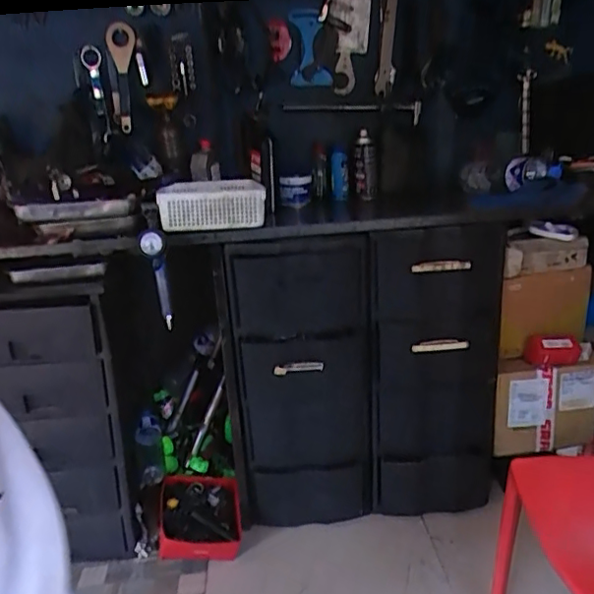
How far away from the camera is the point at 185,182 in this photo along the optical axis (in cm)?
150.3

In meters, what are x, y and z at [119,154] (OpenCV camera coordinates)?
(-0.473, -0.378, 1.507)

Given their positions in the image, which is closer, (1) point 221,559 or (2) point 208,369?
(1) point 221,559

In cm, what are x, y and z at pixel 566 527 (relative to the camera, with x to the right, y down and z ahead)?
(45.5, 38.9, 95.4)

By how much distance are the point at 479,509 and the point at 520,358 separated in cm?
42.8

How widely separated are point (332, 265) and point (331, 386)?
0.299 metres

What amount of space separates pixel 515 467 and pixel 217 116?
3.530ft

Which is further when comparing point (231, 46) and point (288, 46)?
point (288, 46)

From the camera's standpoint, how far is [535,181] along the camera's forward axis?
4.375ft

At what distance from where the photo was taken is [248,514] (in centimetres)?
150.9

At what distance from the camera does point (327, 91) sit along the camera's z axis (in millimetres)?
1548

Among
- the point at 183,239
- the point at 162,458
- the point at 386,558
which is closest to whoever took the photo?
the point at 183,239

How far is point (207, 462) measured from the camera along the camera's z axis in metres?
1.623

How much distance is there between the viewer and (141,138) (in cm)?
153.6

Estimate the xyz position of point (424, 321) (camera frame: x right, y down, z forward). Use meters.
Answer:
(0.305, 0.058, 1.356)

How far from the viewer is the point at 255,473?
4.845ft

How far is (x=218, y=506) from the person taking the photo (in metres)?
1.502

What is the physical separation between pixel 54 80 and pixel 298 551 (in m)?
1.373

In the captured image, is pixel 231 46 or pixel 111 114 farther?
pixel 111 114

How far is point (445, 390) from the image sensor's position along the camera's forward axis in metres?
1.423

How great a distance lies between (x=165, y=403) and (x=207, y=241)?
0.703m

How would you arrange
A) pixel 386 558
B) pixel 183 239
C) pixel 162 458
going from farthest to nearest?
pixel 162 458, pixel 386 558, pixel 183 239

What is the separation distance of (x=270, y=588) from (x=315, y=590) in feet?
0.358
